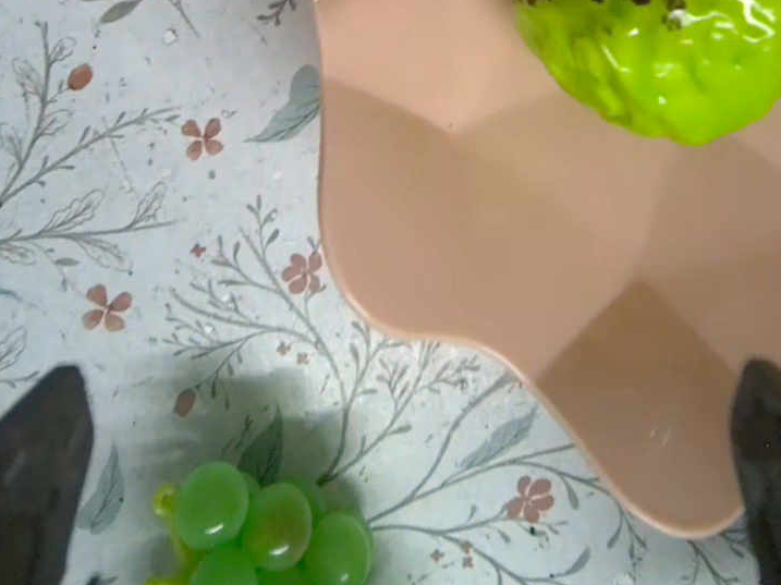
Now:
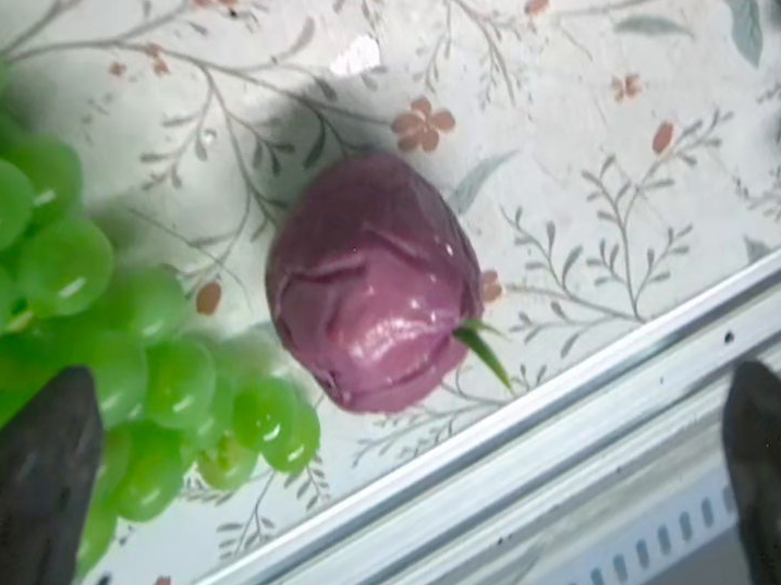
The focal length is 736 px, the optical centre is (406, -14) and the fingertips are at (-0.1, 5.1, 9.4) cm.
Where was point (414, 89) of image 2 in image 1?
out of view
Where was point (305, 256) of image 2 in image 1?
out of view
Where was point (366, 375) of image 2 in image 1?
out of view
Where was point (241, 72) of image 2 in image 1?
[524, 580]
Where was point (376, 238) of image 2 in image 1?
out of view
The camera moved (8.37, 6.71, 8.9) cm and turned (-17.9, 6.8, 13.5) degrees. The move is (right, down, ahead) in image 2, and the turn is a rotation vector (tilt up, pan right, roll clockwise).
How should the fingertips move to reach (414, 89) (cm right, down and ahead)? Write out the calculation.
In image 1: out of view, so can't triangulate
Depth by eye ≈ 21.6 cm
Right of the camera ≈ 0.2 cm
Down from the camera ≈ 2.8 cm
Offset = (right, down, depth) - fingertips = (0.2, 2.8, 21.6) - (-0.1, 5.1, 9.4) = (0.3, -2.3, 12.2) cm
Between the fingers? no
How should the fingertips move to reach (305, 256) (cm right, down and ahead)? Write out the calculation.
In image 1: out of view, so can't triangulate
Depth by eye ≈ 17.9 cm
Right of the camera ≈ -2.5 cm
Down from the camera ≈ 6.1 cm
Offset = (right, down, depth) - fingertips = (-2.5, 6.1, 17.9) - (-0.1, 5.1, 9.4) = (-2.4, 1.0, 8.5) cm
Between the fingers? no
